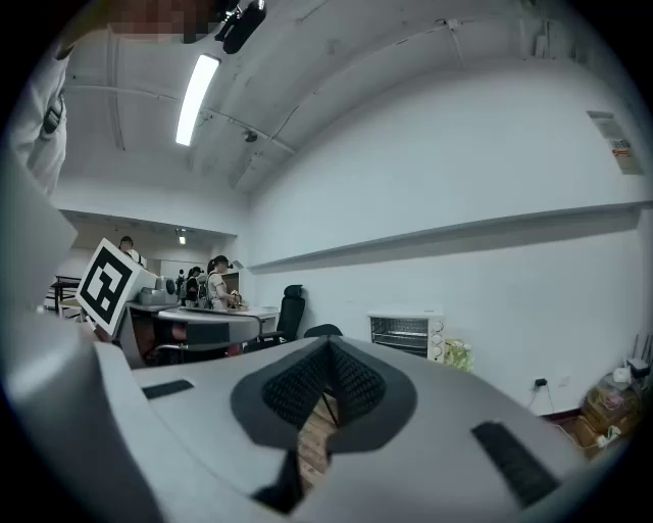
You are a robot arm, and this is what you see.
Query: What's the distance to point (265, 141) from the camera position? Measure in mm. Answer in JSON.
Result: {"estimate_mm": 1816}
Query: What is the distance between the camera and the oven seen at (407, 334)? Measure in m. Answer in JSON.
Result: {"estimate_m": 0.908}
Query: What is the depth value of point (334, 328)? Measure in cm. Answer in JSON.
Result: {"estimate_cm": 140.7}
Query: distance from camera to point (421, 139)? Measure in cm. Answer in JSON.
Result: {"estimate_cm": 91.9}
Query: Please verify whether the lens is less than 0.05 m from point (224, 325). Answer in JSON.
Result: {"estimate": false}
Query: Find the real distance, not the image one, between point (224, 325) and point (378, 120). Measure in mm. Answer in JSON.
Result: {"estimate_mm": 1915}
